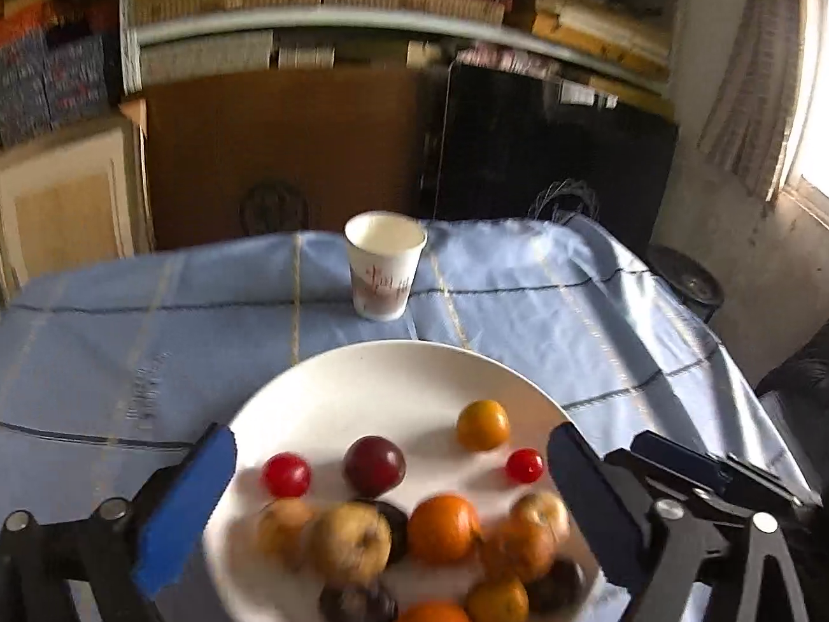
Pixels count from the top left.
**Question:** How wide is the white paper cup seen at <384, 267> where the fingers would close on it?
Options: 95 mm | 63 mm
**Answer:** 63 mm

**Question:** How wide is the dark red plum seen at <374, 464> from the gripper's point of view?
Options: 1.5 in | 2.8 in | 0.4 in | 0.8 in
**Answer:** 1.5 in

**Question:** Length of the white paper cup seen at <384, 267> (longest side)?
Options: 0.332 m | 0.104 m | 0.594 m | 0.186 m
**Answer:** 0.104 m

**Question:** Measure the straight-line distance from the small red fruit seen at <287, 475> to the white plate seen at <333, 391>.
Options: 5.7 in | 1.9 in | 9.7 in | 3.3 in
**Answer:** 3.3 in

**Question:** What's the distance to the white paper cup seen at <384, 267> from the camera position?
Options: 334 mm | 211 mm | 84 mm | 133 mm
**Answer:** 334 mm

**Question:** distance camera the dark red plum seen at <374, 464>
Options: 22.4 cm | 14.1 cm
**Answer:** 22.4 cm

